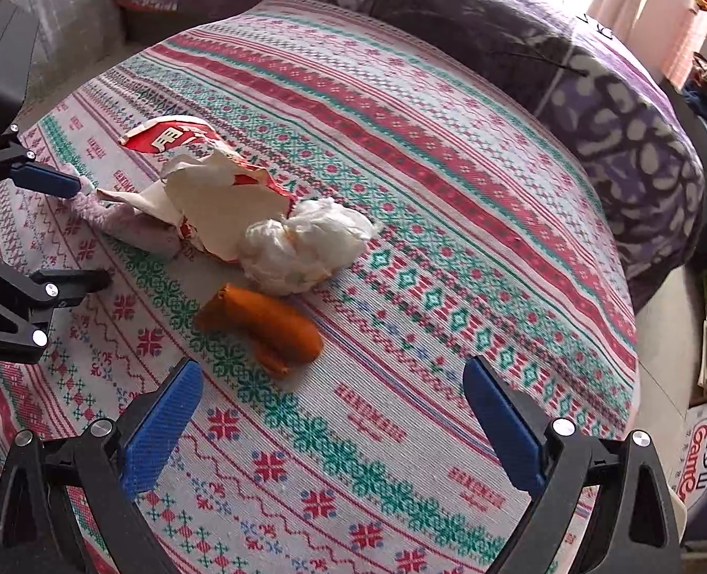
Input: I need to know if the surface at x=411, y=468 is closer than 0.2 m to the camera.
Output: yes
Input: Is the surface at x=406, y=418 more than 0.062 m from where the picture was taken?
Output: yes
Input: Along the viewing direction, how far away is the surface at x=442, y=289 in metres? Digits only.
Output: 0.172
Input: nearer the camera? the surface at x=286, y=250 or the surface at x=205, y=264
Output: surface at x=286, y=250
